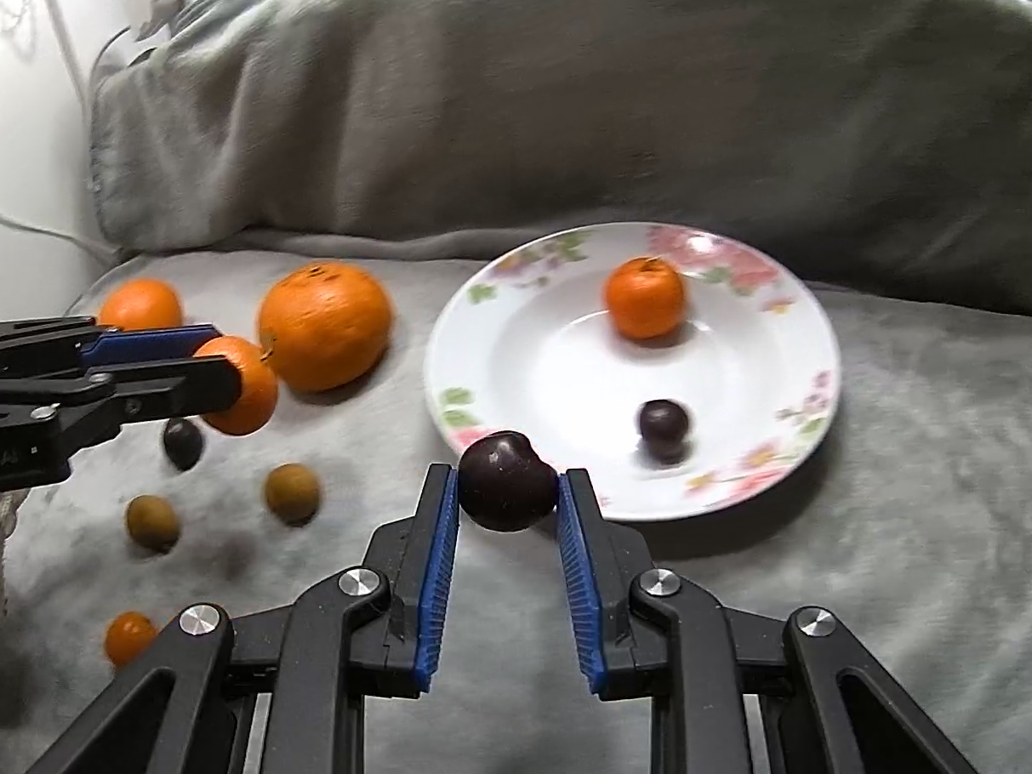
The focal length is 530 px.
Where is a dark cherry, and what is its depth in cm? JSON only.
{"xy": [663, 422], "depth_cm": 19.3}
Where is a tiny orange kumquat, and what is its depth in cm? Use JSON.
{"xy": [128, 636], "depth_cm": 14.5}
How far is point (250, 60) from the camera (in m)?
0.28
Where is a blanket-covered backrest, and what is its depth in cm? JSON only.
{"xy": [583, 94], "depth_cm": 24.6}
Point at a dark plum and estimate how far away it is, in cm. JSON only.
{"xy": [504, 480], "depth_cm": 11.4}
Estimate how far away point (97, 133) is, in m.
0.37
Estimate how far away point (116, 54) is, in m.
0.39
